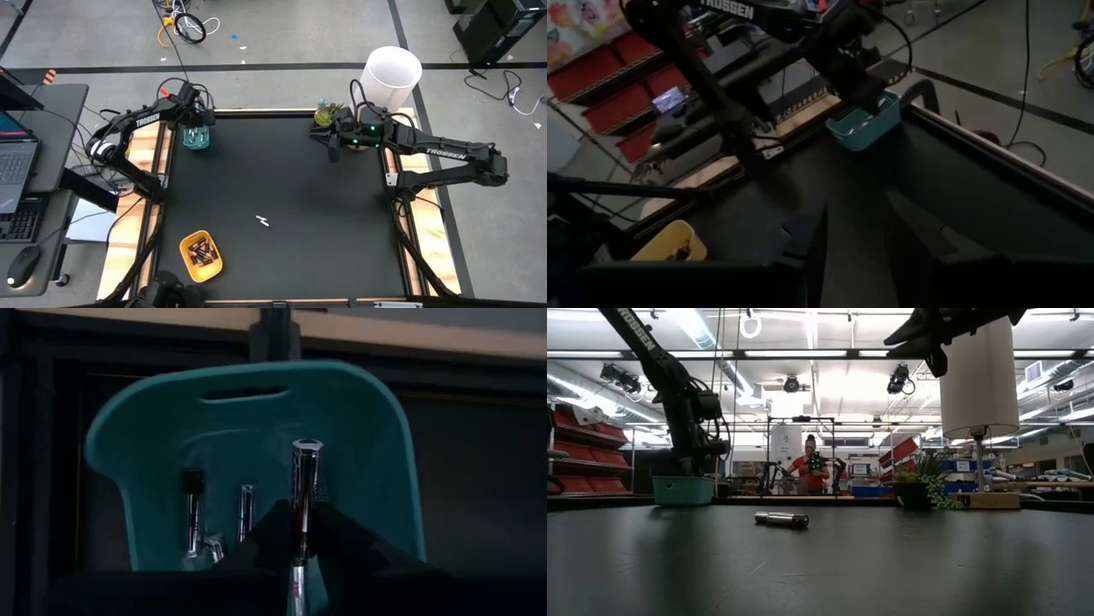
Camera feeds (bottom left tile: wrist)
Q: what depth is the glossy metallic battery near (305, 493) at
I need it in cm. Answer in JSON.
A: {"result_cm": 9.9}
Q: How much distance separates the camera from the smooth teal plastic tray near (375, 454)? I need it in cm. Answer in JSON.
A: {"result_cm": 11.3}
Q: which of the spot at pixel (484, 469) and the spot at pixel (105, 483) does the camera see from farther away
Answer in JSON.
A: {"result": "spot at pixel (484, 469)"}
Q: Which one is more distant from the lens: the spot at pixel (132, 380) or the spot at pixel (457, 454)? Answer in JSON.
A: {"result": "spot at pixel (457, 454)"}
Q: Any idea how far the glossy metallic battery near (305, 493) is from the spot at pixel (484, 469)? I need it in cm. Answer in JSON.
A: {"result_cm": 13.4}
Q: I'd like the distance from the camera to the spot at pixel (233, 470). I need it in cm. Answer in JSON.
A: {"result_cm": 14.2}
